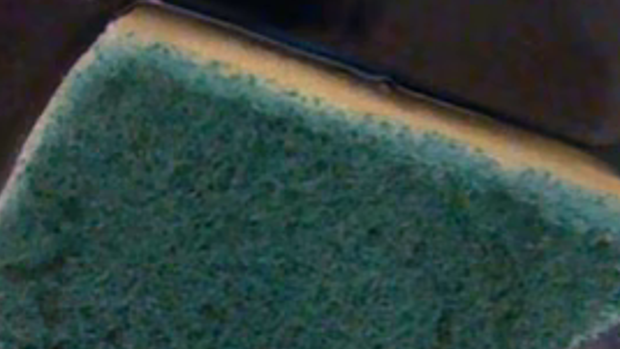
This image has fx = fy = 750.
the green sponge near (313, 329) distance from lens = 3.6 inches
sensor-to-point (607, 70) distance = 4.2 inches
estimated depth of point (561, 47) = 4.1 inches
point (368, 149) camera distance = 3.4 inches
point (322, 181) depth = 3.4 inches
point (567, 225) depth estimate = 3.6 inches
